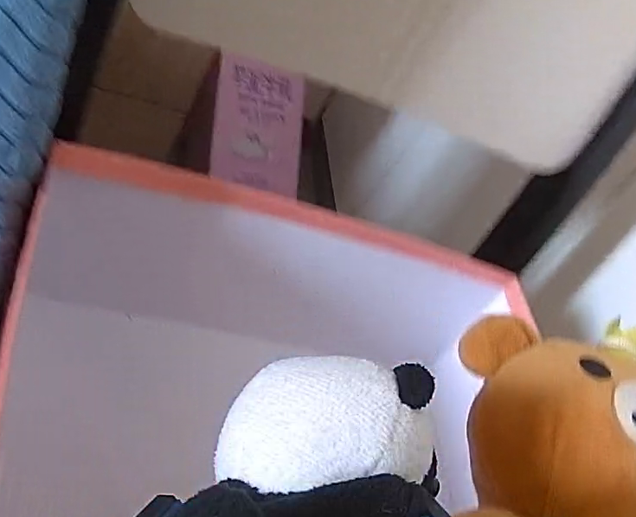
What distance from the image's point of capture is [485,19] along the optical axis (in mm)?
384

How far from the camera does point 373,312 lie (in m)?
0.44

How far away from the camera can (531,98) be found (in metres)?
0.43

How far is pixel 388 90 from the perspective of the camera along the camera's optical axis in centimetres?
40.4

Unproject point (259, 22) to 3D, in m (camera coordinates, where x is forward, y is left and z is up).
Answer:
(0.368, 0.034, 0.144)

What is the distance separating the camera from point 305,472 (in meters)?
0.13

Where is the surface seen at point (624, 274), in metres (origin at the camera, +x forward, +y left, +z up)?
(0.463, -0.240, -0.005)

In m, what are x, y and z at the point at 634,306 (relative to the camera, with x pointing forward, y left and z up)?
(0.450, -0.244, -0.029)

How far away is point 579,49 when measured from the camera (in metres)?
0.41

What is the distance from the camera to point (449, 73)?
40.5 centimetres

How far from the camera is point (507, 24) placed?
388mm

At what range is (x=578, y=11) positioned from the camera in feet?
1.27
